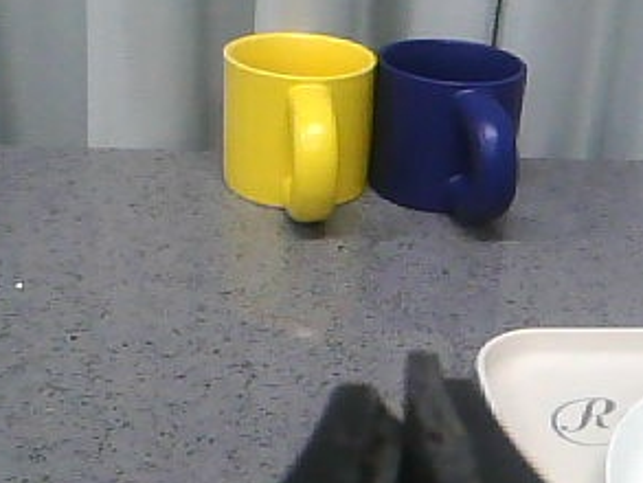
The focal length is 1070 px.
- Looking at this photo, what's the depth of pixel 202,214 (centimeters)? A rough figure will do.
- About 61 cm.
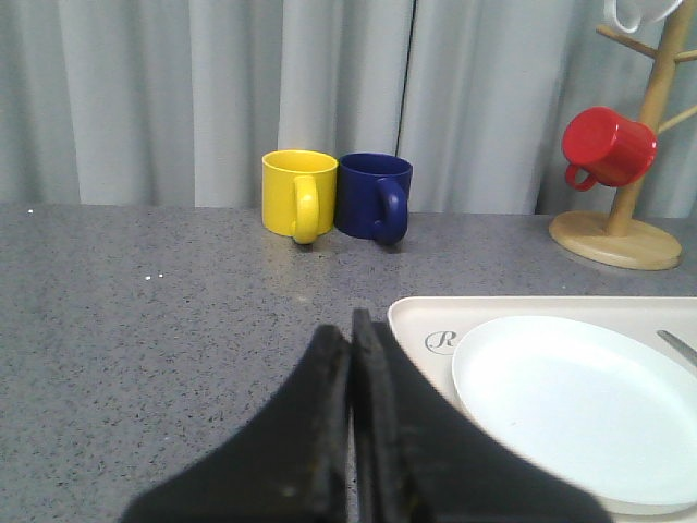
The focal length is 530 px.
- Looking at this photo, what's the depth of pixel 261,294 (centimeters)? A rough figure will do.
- About 50 cm.
